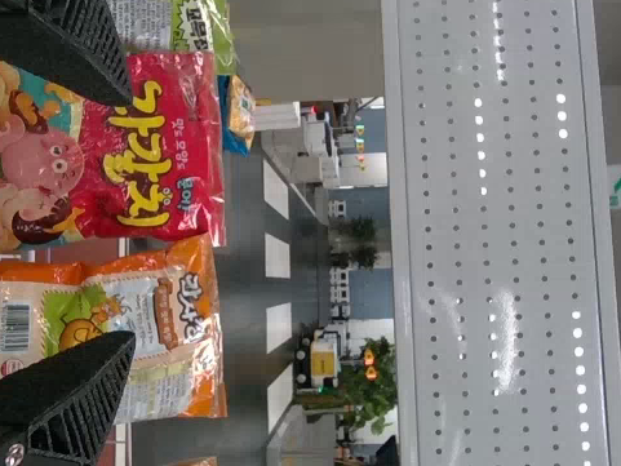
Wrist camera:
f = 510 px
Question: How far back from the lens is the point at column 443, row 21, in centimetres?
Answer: 45.8 centimetres.

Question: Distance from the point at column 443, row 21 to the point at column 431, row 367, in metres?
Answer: Straight line: 0.314 metres.

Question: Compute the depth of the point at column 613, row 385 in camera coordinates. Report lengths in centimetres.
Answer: Somewhere near 42.5 centimetres.

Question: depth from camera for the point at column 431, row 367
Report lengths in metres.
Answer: Roughly 0.443 metres.

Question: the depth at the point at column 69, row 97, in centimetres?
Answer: 40.4 centimetres or so.

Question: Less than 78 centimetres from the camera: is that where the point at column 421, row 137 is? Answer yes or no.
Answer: Yes.

